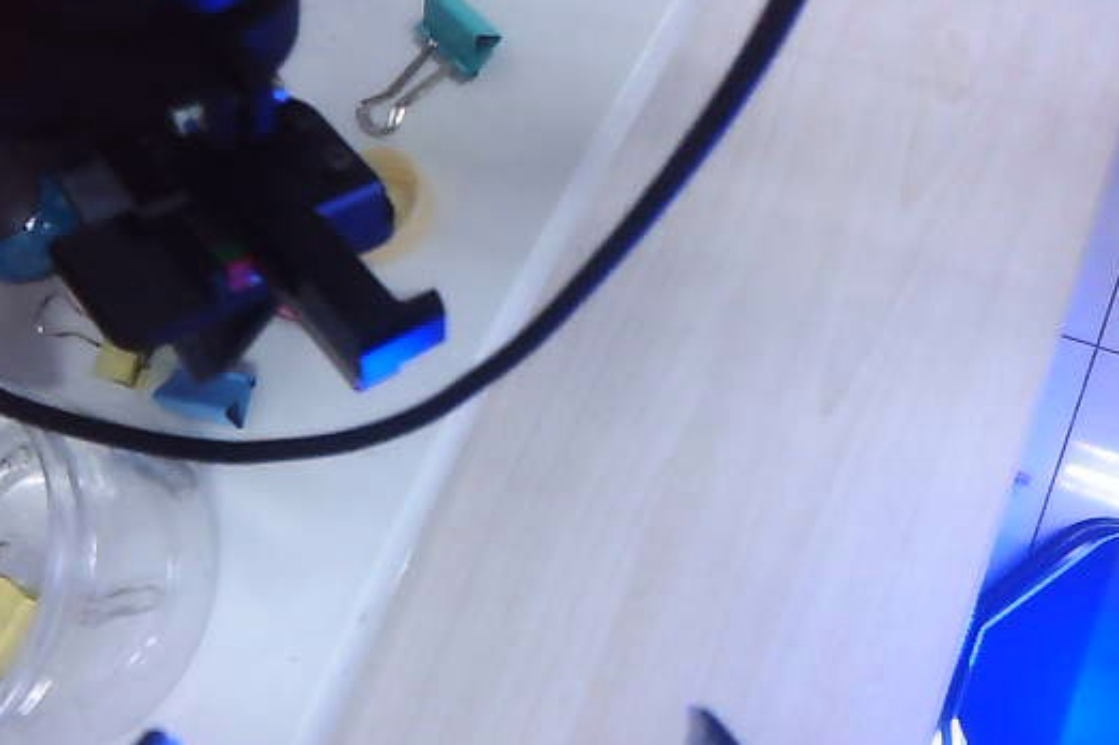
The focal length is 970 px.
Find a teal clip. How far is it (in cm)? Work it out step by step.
Pixel: (456, 33)
Edge pixels: (397, 127), (469, 5)
Apparent size = sqrt((469 - 397)^2 + (127 - 5)^2) = 142 px
Physical size: about 4.3 cm
Depth = focal length * physical size / apparent size = 970 * 4.3 / 142 = 29.4 cm
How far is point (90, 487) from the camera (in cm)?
24.2
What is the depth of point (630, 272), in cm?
33.8
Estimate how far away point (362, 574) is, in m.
0.272
